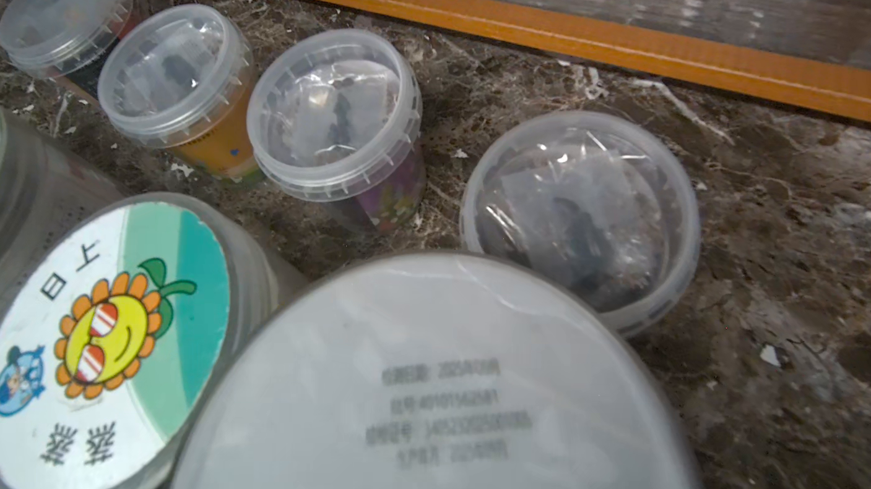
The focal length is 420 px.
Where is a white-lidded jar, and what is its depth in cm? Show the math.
Position in the image: (434, 423)
Edges: (202, 411), (670, 411)
Size in pixels = 670 - 202 = 468 px
Real size ≈ 8.1 cm
Depth = focal length * real size / size in pixels = 420 * 8.1 / 468 = 7.3 cm
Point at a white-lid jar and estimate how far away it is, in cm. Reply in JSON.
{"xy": [149, 297], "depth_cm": 11.6}
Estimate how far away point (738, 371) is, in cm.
15.5
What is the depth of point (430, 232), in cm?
20.1
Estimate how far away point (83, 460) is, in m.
0.101
